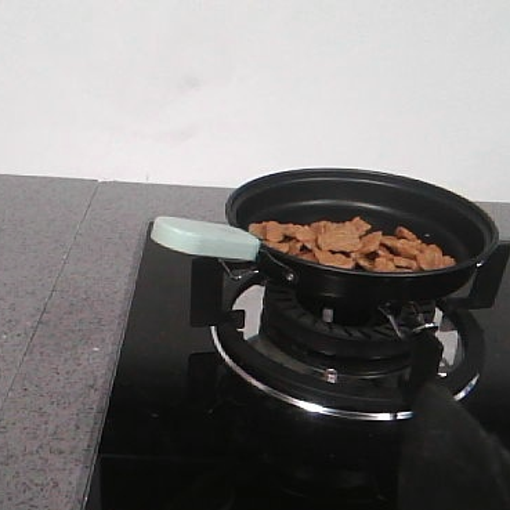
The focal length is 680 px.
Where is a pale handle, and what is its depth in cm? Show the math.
Position in the image: (190, 235)
Edges: (151, 231), (259, 246)
Span in the image = sqrt((259 - 151)^2 + (246 - 231)^2) = 109 px
Actual span ≈ 5.7 cm
Depth = focal length * actual span / span in the image = 680 * 5.7 / 109 = 35.6 cm
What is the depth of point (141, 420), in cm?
38.1
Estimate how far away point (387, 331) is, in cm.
40.3
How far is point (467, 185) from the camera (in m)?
0.69
